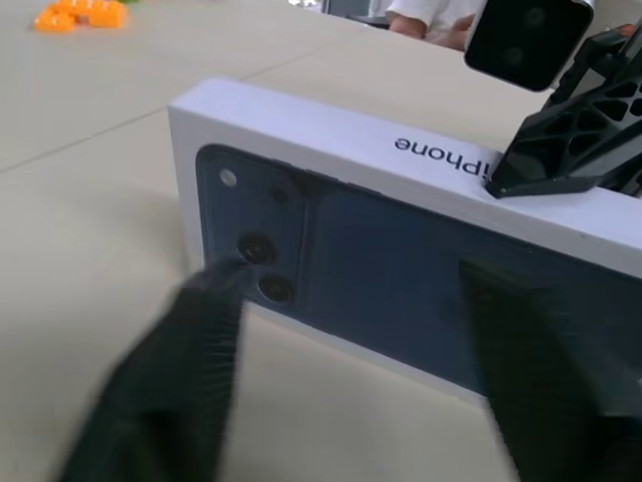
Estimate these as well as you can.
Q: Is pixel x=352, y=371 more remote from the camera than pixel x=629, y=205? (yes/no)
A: Yes.
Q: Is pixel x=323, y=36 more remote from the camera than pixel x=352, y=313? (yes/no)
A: Yes.
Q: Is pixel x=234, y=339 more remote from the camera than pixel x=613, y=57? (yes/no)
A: No.
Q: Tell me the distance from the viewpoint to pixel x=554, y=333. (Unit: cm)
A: Depth: 7.2 cm.
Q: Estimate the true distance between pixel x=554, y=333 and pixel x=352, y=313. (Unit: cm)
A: About 10.0 cm, straight-line.
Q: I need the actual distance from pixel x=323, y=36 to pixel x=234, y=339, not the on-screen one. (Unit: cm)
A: Roughly 55.8 cm.
